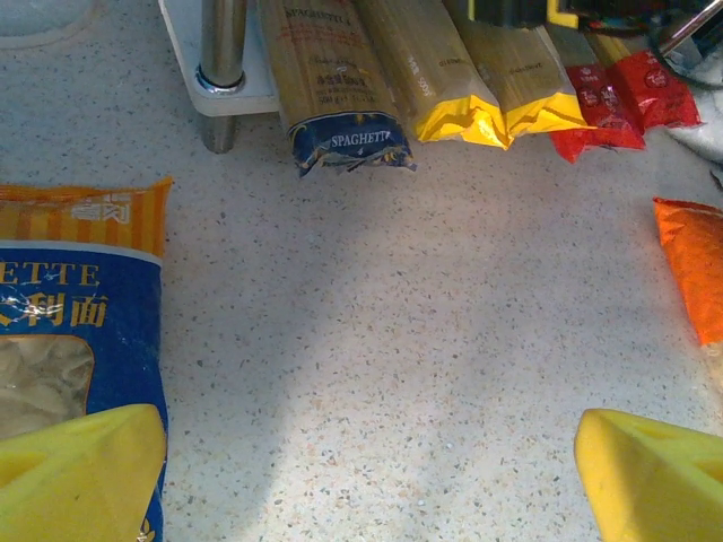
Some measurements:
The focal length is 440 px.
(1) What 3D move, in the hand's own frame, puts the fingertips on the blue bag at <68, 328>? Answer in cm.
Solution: left 14.2 centimetres, down 4.5 centimetres, forward 10.2 centimetres
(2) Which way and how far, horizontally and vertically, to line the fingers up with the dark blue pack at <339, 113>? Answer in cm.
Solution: left 1.8 centimetres, up 3.8 centimetres
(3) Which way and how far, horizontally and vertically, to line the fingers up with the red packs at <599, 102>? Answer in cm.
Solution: right 18.2 centimetres, up 3.5 centimetres
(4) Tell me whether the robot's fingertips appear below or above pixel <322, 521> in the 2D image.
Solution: above
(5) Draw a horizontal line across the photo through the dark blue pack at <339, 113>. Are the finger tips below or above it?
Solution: below
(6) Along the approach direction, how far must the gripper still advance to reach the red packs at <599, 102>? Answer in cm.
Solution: ~30.6 centimetres
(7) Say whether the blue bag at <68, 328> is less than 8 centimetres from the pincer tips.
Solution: no
